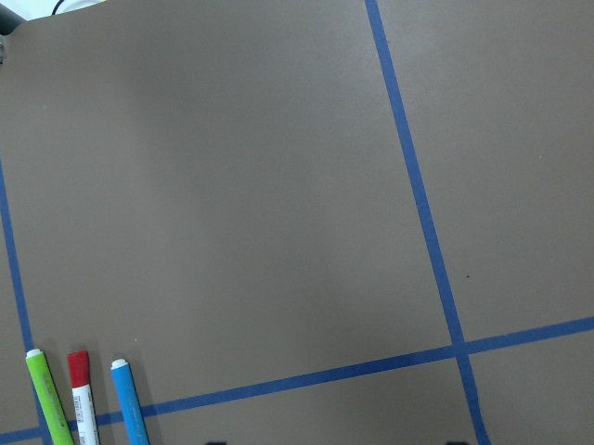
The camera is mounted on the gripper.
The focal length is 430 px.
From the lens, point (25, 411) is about 417 millimeters away.
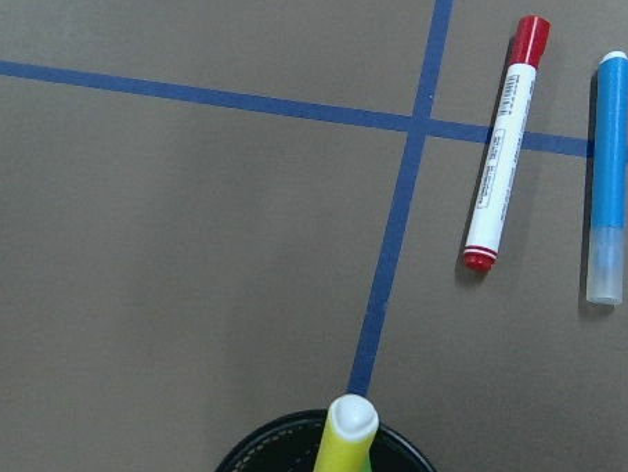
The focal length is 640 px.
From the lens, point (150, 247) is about 352 millimeters away.
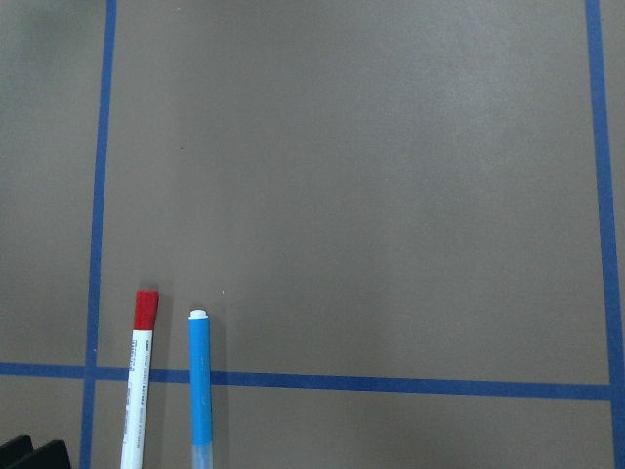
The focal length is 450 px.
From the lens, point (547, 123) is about 333 millimeters away.
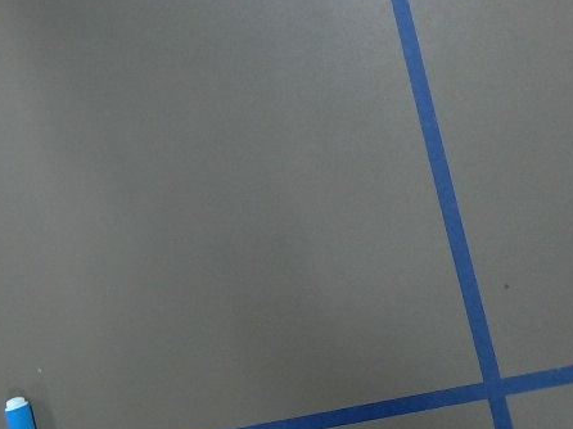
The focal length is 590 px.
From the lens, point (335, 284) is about 371 millimeters away.
